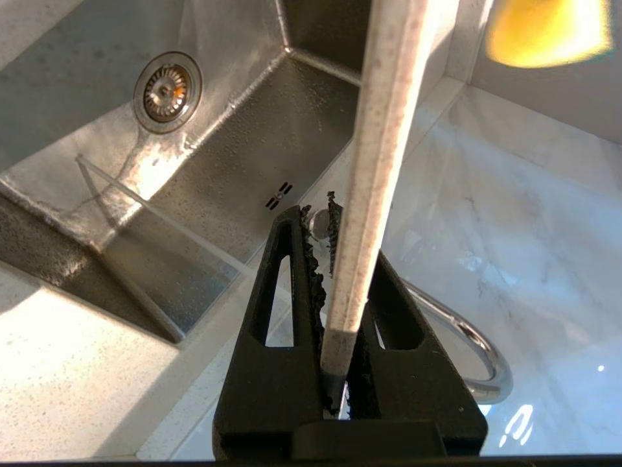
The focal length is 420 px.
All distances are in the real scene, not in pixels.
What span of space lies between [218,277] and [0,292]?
327 mm

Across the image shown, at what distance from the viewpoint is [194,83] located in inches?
23.29

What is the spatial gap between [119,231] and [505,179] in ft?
2.007

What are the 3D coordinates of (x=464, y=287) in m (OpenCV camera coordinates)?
(0.224, 0.079, 0.631)

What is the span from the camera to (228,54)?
618 millimetres

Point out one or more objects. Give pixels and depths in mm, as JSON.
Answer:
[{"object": "steel sink", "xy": [252, 149], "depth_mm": 647}, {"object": "round drain", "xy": [167, 92], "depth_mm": 561}]

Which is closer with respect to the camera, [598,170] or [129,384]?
[129,384]

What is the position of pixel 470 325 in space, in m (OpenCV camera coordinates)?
(0.197, 0.115, 0.536)

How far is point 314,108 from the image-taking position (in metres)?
0.674

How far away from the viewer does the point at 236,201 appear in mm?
613

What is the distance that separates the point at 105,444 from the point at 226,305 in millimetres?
222

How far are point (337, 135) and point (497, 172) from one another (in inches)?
10.85

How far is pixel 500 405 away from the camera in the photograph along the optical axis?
0.559 metres

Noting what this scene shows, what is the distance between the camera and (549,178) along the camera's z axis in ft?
2.289

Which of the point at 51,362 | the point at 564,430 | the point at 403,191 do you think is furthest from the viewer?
the point at 403,191

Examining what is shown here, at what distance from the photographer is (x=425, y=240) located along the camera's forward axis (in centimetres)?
66.7

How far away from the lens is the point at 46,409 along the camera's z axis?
364mm

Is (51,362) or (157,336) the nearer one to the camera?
(51,362)
